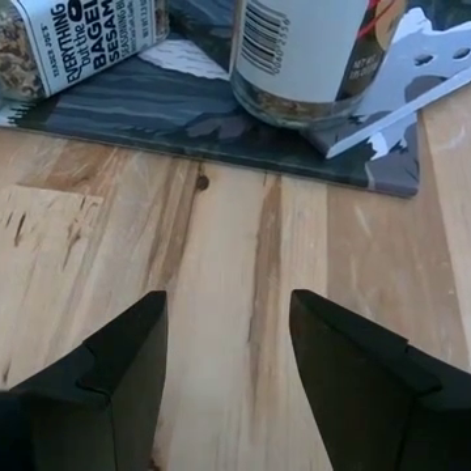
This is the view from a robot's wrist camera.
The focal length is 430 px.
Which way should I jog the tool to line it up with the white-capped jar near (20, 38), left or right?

My answer: left.

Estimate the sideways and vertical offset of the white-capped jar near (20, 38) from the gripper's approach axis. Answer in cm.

It's 7.3 cm to the left and 7.3 cm up in the gripper's frame.

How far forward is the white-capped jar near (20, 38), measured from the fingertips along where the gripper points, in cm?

8.4 cm more.

